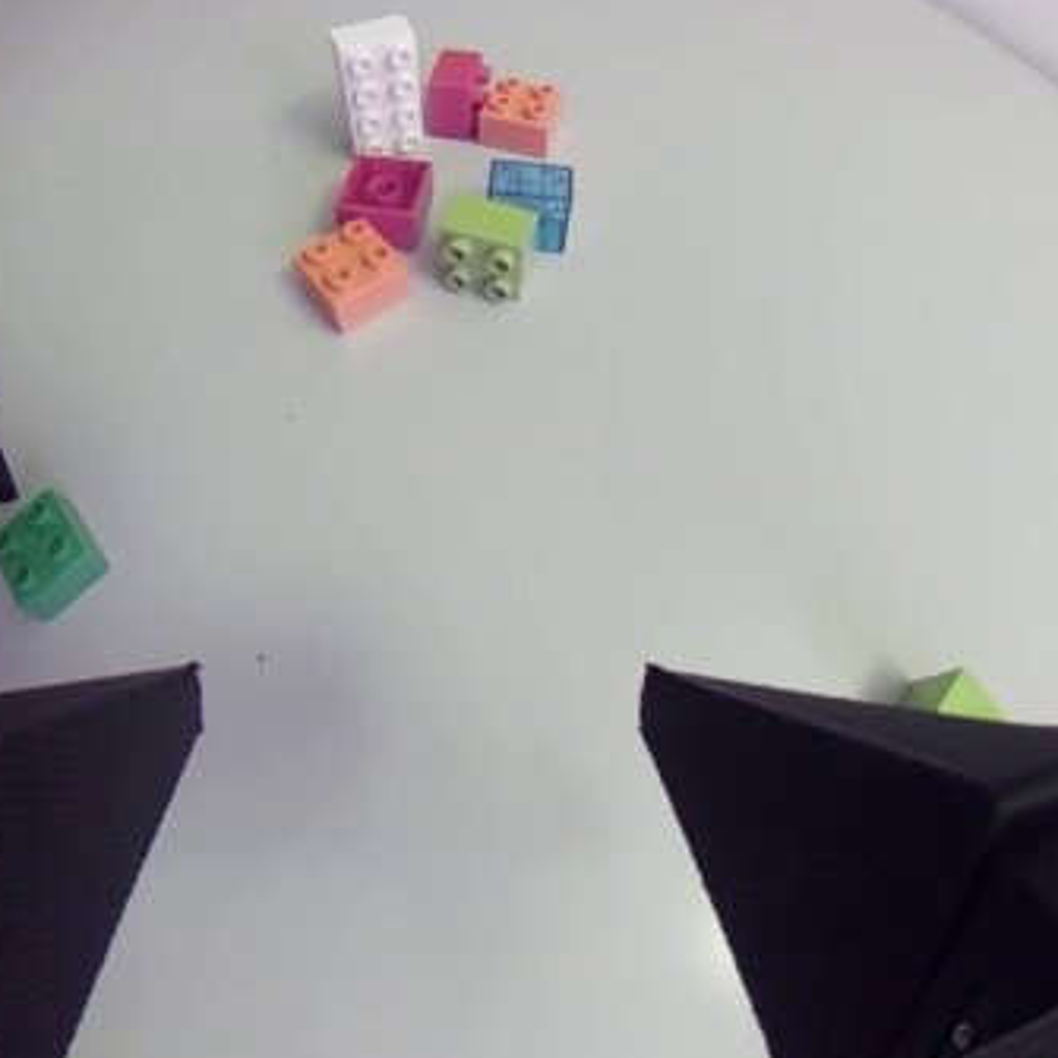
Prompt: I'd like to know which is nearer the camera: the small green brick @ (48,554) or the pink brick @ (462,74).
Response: The small green brick

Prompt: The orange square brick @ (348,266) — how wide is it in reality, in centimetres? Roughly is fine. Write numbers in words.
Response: Three centimetres

